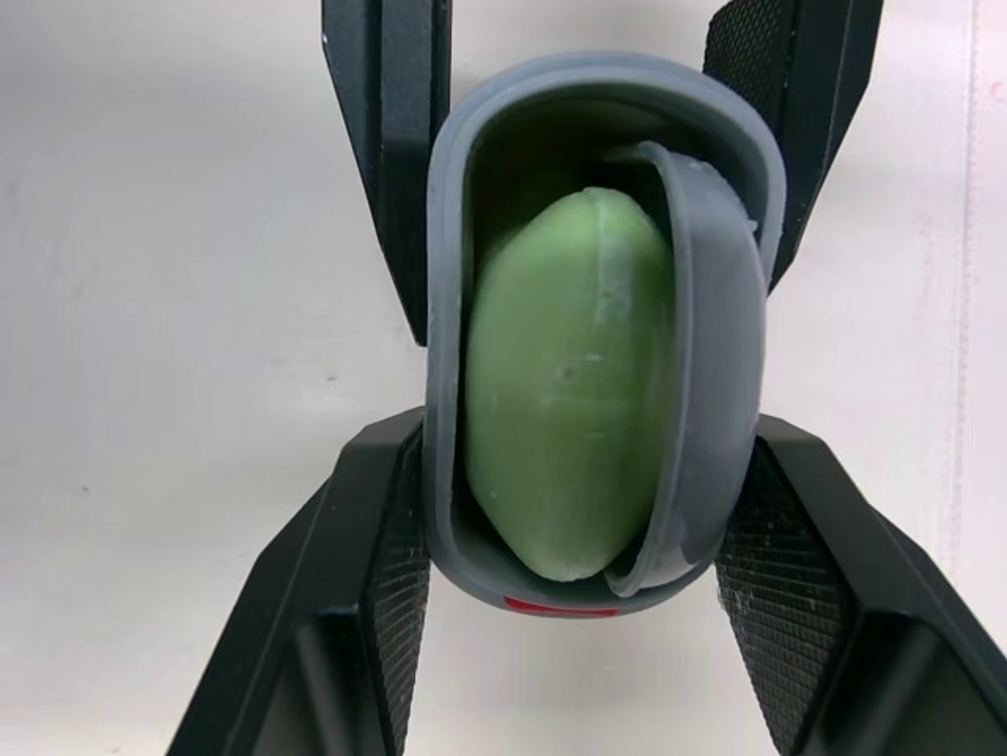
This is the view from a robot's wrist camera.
breadth of the green soap bar located at x=575, y=380 - 2.2 cm
real length of the green soap bar located at x=575, y=380 - 4.5 cm
